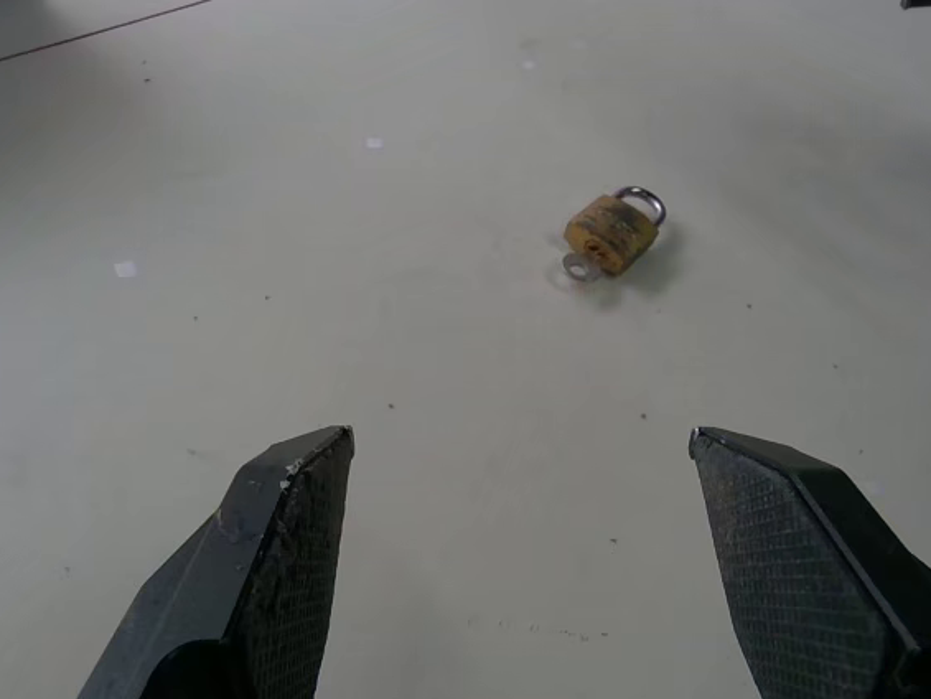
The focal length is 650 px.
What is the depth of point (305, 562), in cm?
7.7
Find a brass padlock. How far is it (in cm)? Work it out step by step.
Pixel: (607, 238)
Edge pixels: (585, 208), (636, 259)
Size in the image = √((636 − 585)² + (259 − 208)²) = 72 px
Real size ≈ 2.3 cm
Distance from the camera = focal length × real size / size in the image = 650 × 2.3 / 72 = 20.8 cm
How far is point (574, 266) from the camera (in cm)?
20.9
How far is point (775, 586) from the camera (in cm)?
7.6
